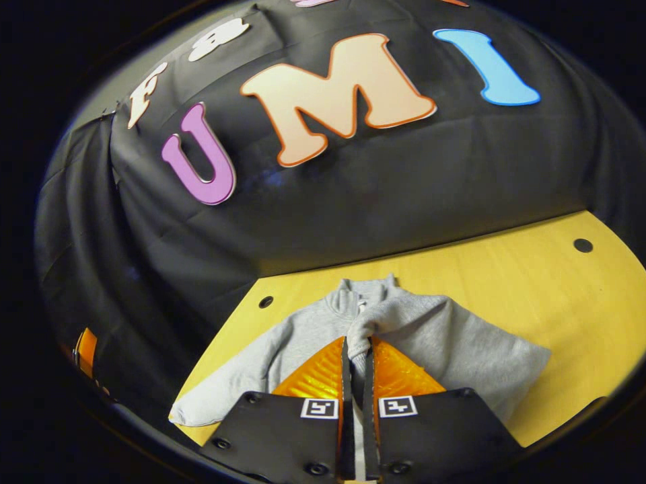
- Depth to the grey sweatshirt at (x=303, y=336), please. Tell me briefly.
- Roughly 16 inches.
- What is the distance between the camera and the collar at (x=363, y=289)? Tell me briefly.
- About 18 inches.
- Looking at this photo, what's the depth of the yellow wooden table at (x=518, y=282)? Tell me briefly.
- Maybe 11 inches.
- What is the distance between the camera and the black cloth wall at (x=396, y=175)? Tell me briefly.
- Close to 17 inches.
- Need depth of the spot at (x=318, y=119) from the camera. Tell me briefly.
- Around 16 inches.
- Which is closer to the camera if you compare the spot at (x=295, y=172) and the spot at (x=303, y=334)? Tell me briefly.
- The spot at (x=303, y=334), I think.
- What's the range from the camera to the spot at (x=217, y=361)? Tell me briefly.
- 17 inches.
